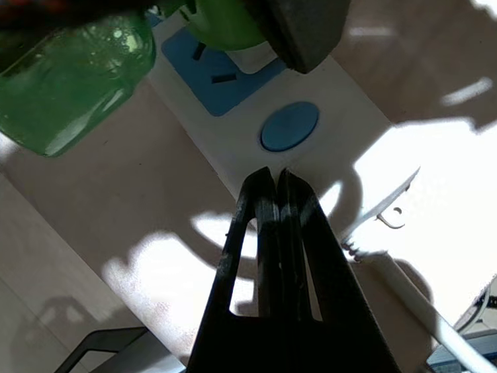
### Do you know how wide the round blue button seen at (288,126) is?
The estimated width of the round blue button seen at (288,126) is 13 millimetres.

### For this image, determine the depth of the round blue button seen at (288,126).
By my estimate, the round blue button seen at (288,126) is 135 millimetres from the camera.

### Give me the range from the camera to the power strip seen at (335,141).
The power strip seen at (335,141) appears at a camera distance of 132 millimetres.

